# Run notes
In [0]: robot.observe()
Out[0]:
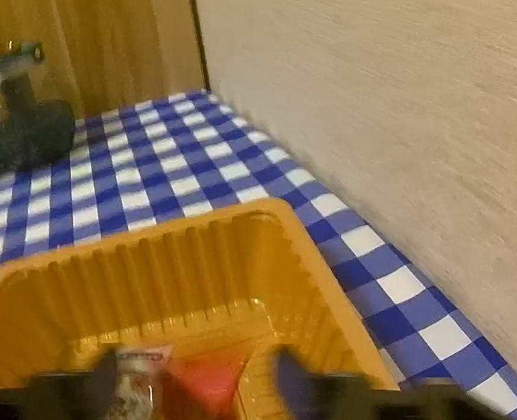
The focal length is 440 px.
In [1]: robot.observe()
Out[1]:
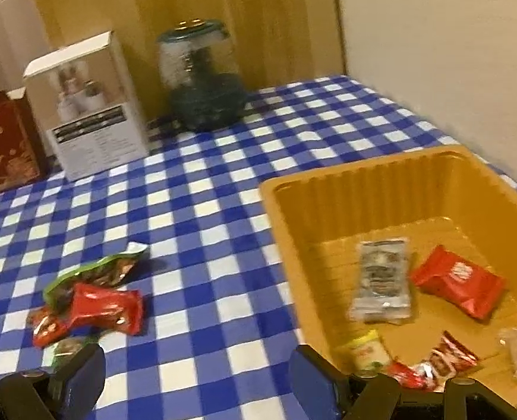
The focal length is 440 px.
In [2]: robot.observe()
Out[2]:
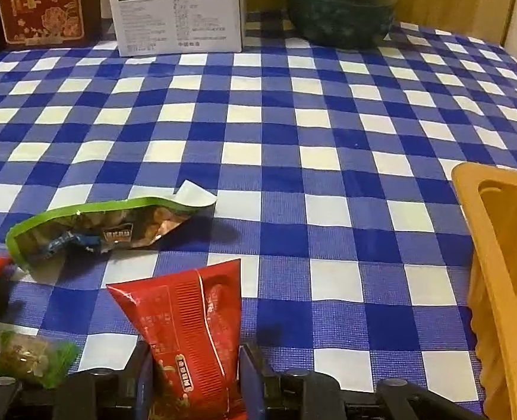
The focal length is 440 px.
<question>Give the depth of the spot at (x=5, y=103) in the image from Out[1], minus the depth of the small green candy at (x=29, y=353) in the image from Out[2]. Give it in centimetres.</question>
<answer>40 cm</answer>
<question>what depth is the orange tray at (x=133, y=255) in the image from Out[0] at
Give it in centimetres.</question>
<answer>29 cm</answer>
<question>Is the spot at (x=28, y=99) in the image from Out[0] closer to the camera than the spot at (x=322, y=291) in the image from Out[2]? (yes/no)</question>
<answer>no</answer>
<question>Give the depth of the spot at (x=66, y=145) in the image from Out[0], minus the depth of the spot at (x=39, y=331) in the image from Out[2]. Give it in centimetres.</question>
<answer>36 cm</answer>
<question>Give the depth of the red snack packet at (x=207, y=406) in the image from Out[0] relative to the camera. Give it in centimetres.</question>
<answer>12 cm</answer>
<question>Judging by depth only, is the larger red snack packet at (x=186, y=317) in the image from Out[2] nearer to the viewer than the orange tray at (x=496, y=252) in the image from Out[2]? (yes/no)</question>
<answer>yes</answer>
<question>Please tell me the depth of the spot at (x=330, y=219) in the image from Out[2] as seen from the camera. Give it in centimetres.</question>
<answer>26 cm</answer>
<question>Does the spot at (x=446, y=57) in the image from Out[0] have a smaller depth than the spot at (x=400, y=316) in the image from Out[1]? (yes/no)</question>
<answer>yes</answer>
